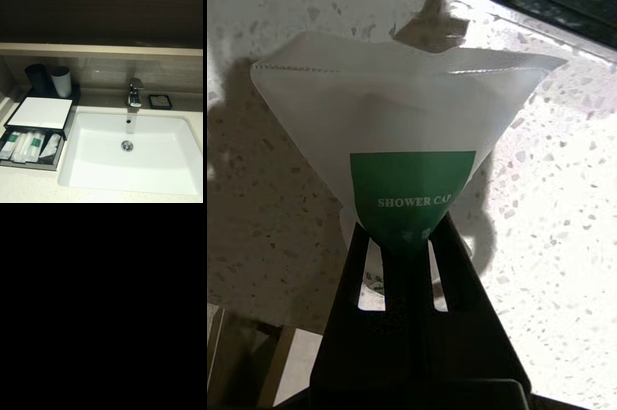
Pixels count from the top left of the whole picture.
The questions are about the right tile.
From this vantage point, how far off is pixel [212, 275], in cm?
Close to 19.0 centimetres.

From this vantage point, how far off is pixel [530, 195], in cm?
Close to 17.9 centimetres.

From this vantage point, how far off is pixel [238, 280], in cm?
Close to 19.2 centimetres.

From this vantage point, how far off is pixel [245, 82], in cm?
Close to 15.2 centimetres.

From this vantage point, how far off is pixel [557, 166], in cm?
Close to 17.4 centimetres.

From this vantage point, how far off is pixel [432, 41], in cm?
Close to 15.0 centimetres.

